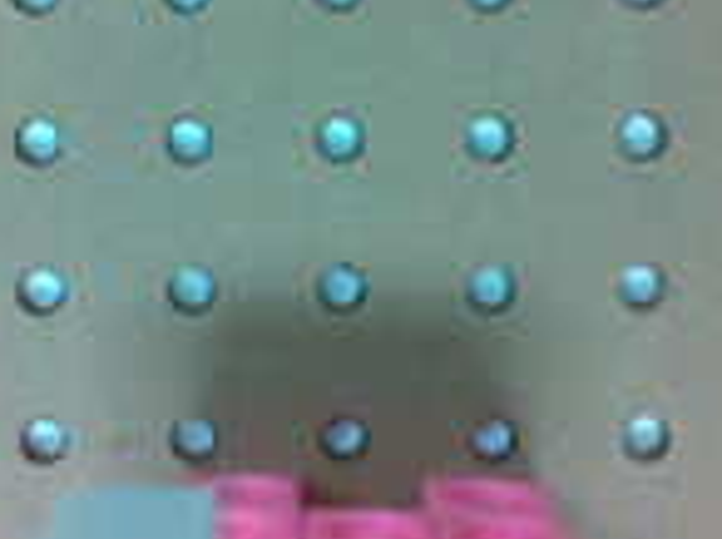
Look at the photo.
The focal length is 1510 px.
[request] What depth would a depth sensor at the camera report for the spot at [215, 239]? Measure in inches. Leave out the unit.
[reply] 10.0
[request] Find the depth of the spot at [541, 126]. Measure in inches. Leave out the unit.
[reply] 9.9
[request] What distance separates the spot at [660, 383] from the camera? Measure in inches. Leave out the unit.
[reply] 10.2
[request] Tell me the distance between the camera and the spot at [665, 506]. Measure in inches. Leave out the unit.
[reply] 10.3
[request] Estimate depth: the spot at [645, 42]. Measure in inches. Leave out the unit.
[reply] 9.9
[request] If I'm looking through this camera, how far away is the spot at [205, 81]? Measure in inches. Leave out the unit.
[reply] 9.8
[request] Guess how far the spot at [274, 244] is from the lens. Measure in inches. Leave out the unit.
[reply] 10.0
